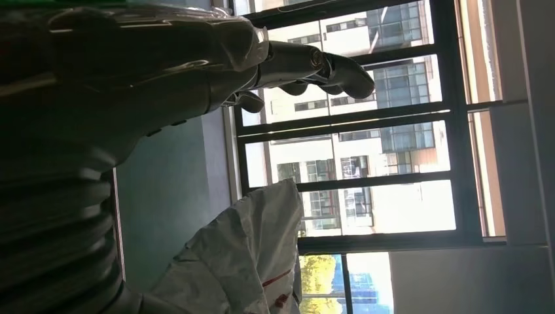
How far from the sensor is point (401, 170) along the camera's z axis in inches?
103.70

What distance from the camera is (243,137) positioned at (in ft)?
10.11

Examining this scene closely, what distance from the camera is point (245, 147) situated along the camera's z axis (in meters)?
3.10
